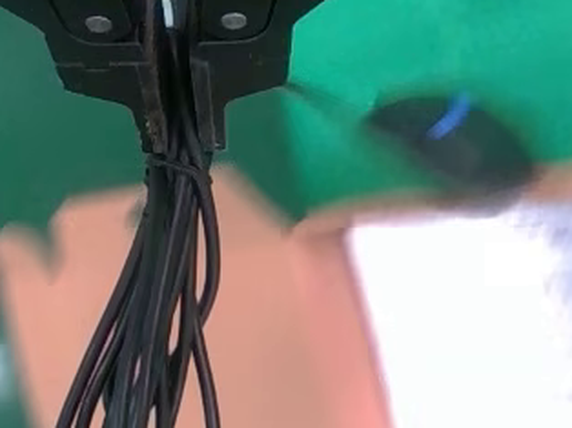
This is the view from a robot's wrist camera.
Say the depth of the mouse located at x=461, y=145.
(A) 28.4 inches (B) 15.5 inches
(B)

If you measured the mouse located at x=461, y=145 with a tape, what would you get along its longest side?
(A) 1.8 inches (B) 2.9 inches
(B)

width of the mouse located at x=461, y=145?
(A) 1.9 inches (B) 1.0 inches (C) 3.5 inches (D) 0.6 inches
(A)

